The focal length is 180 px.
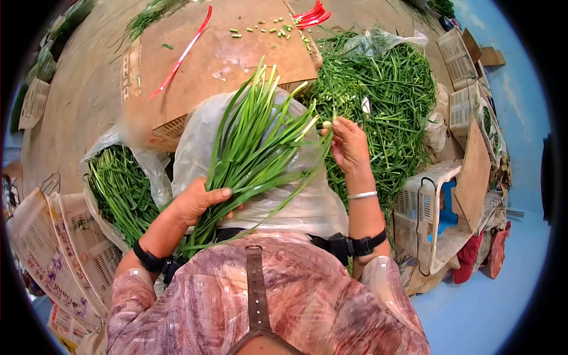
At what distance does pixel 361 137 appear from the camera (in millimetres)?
315

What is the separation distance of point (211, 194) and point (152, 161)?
345mm

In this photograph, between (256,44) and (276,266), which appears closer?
(276,266)

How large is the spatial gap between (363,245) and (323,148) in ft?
0.671

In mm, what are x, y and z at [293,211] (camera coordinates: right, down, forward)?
(28, 62, 341)

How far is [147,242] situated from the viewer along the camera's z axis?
0.810 ft

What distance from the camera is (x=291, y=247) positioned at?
0.793 feet

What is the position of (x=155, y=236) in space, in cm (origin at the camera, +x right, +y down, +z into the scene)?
(-21.4, 9.9, 25.0)

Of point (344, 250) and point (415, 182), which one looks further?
point (415, 182)

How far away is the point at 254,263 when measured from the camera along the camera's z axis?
21.0 cm

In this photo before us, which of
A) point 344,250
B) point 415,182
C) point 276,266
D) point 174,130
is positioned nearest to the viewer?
point 276,266

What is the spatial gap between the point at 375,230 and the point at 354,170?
0.122 meters

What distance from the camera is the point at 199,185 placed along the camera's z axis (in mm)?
293

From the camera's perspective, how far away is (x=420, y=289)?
918 millimetres

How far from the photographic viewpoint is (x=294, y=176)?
33.4 centimetres

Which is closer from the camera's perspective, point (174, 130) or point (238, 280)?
point (238, 280)

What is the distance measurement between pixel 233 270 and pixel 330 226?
0.251 meters

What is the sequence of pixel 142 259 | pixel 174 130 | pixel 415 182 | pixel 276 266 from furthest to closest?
1. pixel 415 182
2. pixel 174 130
3. pixel 142 259
4. pixel 276 266

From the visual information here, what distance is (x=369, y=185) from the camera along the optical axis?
12.12 inches

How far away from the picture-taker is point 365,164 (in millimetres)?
306

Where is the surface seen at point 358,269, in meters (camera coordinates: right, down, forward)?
(0.163, 0.184, 0.313)

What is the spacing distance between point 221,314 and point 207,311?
0.016 metres

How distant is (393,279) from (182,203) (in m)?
0.352
